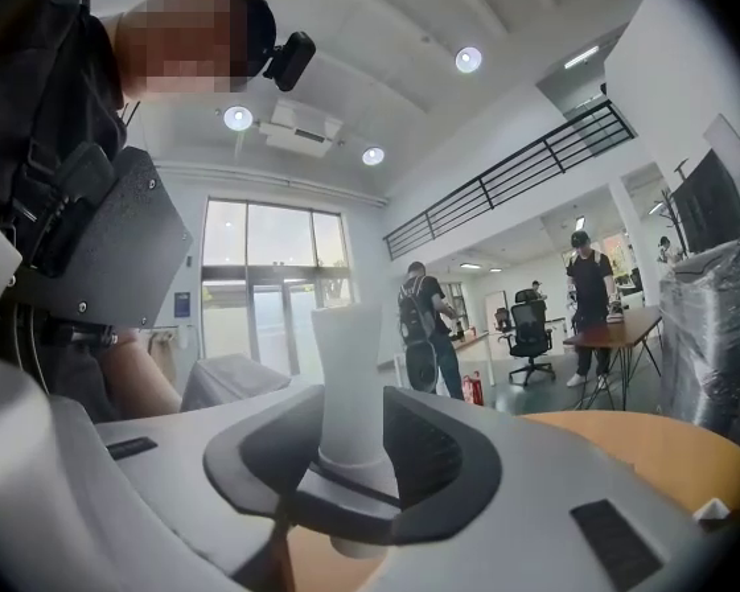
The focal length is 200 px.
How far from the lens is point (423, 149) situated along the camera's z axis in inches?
224.12

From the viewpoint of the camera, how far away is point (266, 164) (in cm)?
486.9

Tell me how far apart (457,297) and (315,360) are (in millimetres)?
7615

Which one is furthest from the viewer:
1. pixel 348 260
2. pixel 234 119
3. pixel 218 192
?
pixel 348 260

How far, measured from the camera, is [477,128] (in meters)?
4.284

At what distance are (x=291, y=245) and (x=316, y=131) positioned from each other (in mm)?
3302

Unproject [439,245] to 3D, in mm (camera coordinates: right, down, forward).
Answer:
(2124, -1524, 5818)

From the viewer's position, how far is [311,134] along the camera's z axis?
3763 millimetres

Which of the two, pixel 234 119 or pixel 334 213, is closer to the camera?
pixel 234 119

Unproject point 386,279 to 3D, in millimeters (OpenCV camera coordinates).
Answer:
(614, -607, 7321)

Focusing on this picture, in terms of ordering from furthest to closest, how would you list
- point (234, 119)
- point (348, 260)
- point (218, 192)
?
point (348, 260) > point (218, 192) > point (234, 119)

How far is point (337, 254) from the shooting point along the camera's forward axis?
671.2 centimetres

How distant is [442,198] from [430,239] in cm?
132.2

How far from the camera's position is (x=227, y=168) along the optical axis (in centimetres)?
403.0

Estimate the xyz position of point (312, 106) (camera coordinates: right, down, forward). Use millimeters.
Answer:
(-1472, -5217, 3987)

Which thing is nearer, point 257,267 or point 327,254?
point 257,267

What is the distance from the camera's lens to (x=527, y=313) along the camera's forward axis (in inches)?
129.99

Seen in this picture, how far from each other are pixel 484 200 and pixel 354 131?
174.33 inches

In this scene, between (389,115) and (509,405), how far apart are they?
25.038 ft

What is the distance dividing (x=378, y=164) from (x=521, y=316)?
6843mm

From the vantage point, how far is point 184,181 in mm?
3660

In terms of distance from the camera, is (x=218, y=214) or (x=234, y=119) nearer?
(x=234, y=119)

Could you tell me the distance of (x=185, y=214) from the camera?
3.673 meters
